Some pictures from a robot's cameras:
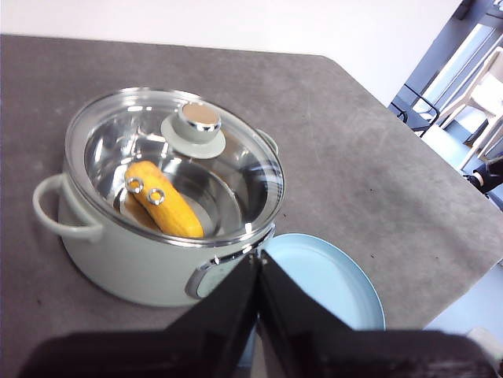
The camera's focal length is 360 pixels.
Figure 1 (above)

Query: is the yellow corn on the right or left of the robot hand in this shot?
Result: left
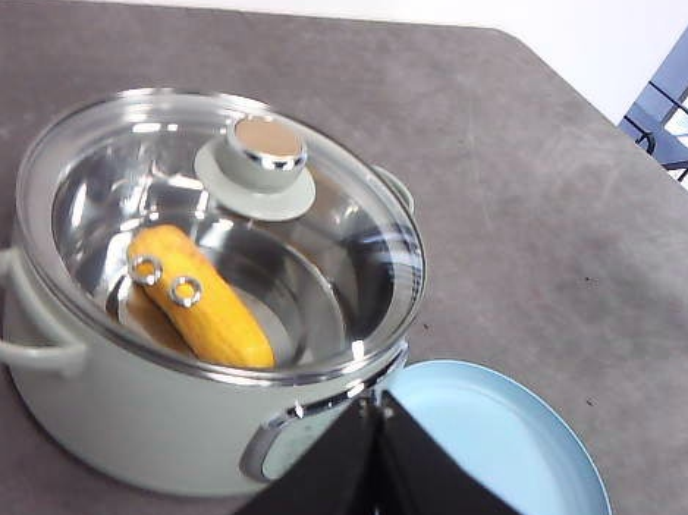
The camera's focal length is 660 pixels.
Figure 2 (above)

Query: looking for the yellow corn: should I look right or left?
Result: left
